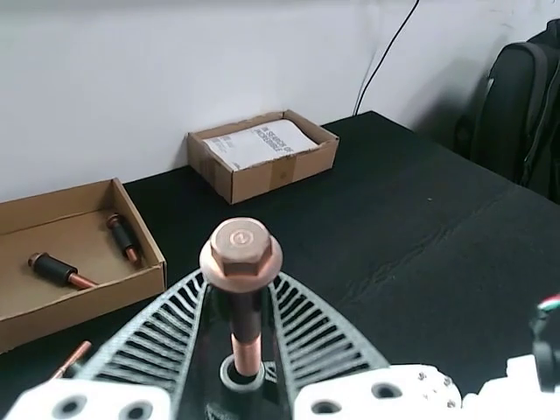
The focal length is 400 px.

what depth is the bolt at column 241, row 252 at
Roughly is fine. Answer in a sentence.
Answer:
The distance from the camera to the bolt at column 241, row 252 comes out to 0.11 metres.
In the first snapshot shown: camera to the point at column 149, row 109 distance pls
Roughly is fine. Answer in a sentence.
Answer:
The point at column 149, row 109 sits 0.49 metres from the camera.
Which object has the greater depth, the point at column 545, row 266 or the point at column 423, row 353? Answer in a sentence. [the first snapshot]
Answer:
Given the point at column 545, row 266 and the point at column 423, row 353, the farther one from the lens is the point at column 545, row 266.
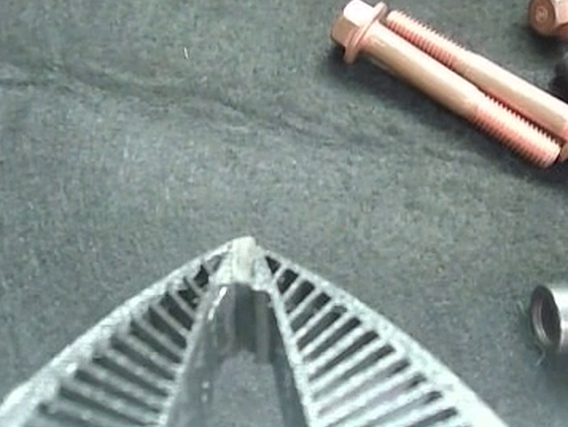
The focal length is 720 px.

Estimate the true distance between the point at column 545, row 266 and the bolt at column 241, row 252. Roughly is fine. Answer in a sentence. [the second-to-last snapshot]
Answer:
In the real scene, the point at column 545, row 266 and the bolt at column 241, row 252 are separated by 0.53 metres, point to point.
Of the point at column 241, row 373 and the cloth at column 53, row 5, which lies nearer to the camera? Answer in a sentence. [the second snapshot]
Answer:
In the depth comparison of the point at column 241, row 373 and the cloth at column 53, row 5, the closer one is the point at column 241, row 373.
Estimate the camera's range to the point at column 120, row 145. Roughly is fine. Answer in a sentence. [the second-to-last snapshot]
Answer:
The distance from the camera to the point at column 120, row 145 is 0.49 metres.
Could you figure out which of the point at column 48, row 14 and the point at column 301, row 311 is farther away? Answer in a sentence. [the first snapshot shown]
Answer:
Comparing the point at column 48, row 14 with the point at column 301, row 311, the object at greater depth is the point at column 48, row 14.
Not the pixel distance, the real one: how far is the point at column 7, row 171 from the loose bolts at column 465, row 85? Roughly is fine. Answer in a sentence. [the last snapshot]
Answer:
The loose bolts at column 465, row 85 lie at a distance from the point at column 7, row 171 of about 0.13 metres.
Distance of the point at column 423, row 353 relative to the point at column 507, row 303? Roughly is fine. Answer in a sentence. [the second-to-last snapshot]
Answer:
The point at column 423, row 353 lies at a distance from the point at column 507, row 303 of about 0.14 metres.
